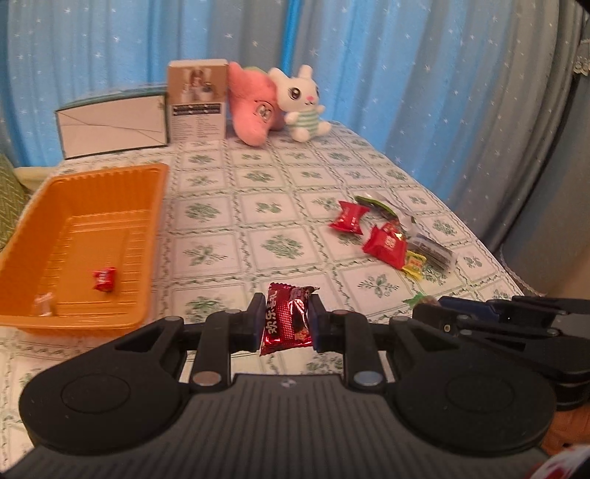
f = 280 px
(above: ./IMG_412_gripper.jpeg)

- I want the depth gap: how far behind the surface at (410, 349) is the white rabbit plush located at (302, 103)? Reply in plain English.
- Around 0.519 m, I think.
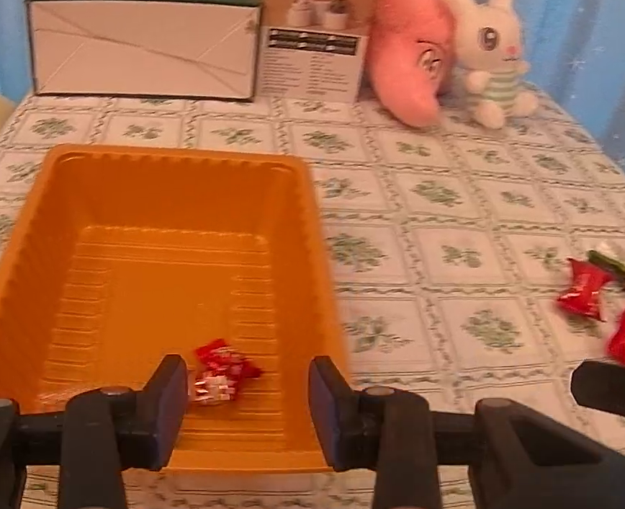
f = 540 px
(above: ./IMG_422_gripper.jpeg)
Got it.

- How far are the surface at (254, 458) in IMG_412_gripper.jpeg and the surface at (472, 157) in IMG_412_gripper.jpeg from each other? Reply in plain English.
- Just about 1.306 m.
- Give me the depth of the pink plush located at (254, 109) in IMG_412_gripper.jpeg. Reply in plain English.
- Around 0.592 m.
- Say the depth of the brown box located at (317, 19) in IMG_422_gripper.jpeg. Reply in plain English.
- 0.600 m, roughly.
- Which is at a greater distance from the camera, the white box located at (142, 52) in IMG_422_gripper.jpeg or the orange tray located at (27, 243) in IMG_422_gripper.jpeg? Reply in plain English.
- Probably the white box.
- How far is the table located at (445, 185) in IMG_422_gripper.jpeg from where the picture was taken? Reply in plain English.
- Close to 0.566 m.
